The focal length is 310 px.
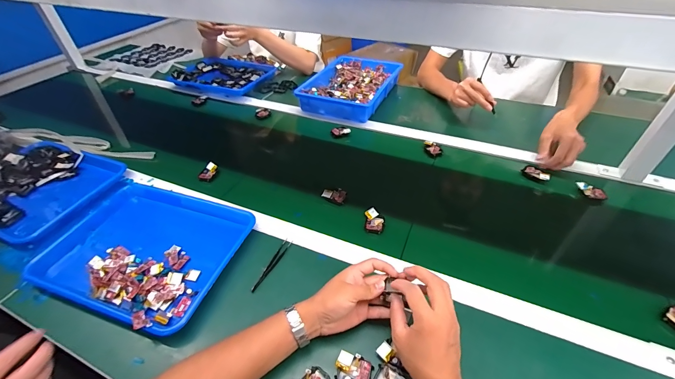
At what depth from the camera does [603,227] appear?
28.79 inches

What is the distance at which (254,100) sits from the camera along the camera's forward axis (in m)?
0.982

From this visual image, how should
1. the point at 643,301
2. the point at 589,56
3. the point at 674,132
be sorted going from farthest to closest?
1. the point at 674,132
2. the point at 643,301
3. the point at 589,56

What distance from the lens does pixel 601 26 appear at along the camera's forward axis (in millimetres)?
245

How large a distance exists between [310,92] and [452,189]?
0.643m

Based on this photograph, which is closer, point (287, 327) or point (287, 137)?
point (287, 327)

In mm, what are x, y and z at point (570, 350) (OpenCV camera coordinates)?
(318, 220, 416)

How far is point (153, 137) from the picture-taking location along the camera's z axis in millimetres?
1198

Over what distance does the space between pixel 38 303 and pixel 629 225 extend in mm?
1175

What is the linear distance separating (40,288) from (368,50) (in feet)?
8.395

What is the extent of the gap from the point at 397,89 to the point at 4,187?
107.7 centimetres

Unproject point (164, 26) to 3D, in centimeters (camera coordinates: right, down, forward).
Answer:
(-108.4, -102.3, 191.1)

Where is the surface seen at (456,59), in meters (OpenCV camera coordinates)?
(0.399, -0.435, 1.022)

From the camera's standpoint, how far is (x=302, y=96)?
0.898 metres

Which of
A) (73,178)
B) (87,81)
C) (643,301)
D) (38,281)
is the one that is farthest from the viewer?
(87,81)

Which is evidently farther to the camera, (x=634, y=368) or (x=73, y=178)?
(x=73, y=178)

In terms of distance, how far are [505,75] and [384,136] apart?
0.485 meters

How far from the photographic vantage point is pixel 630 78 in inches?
78.49

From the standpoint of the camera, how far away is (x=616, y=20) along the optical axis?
0.239 metres

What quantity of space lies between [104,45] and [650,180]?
2221mm

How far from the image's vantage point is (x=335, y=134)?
83.2 cm

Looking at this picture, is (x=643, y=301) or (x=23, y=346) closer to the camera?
(x=23, y=346)

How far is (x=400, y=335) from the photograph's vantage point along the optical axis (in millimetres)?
373
